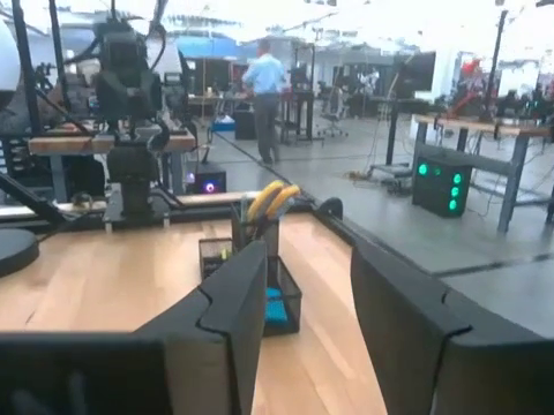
What is the distance between the camera and the point at (500, 39)? Answer in feet. Roughly is fine. Answer in JSON.

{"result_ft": 12}

What is the distance between the camera and the point at (69, 168)? Answer in feet. Roughly is fine. Answer in JSON.

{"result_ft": 6}

From the camera's point of view, is the point at (540, 285) or the point at (367, 309) farther away? Answer in JSON.

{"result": "point at (540, 285)"}

How long would a straight line from the point at (540, 292) to the point at (367, 309) be? Answer in feet. Roughly is fine. Answer in JSON.

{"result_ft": 9}

I'd like the distance from the camera to the point at (476, 68). Answer in feet. Roughly is fine. Answer in JSON.

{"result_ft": 12}

What's the depth to the point at (540, 292)? Answer in feet. Roughly is fine. Answer in JSON.

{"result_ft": 7}

